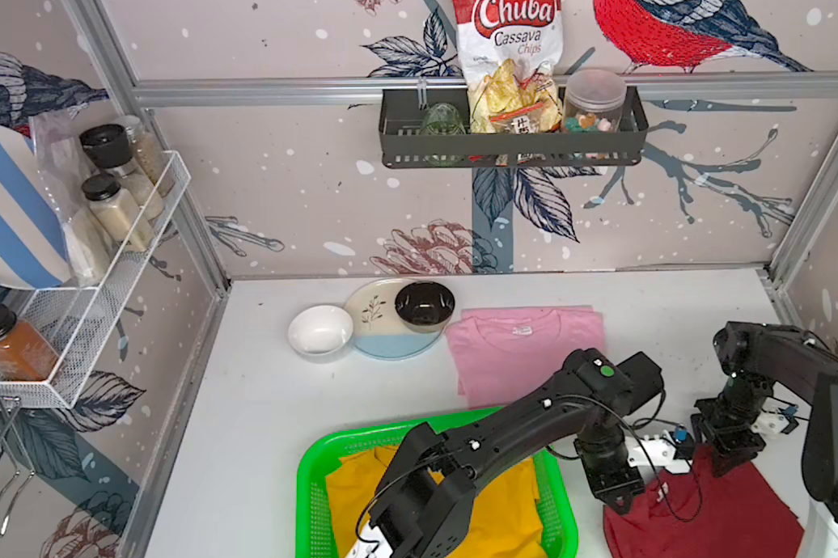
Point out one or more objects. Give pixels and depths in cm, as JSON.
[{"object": "green jar on shelf", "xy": [443, 116], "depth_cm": 92.0}, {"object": "red cassava chips bag", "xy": [509, 30], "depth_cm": 80.8}, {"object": "black bowl", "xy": [425, 305], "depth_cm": 114.6}, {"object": "clear candy container", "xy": [596, 97], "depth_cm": 83.2}]
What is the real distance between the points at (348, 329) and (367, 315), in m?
0.078
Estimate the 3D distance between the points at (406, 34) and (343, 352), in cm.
53.6
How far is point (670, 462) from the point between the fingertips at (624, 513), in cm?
11.5
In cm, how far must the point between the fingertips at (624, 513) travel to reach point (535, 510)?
12.9
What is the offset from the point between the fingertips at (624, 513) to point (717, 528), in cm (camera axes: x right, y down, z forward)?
15.3, 3.9, 5.3
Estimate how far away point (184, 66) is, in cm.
93.6
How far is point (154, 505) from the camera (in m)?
0.942
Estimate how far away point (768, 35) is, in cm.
91.7
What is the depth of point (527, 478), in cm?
88.8
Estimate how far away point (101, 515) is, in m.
0.892
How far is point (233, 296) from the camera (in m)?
1.238
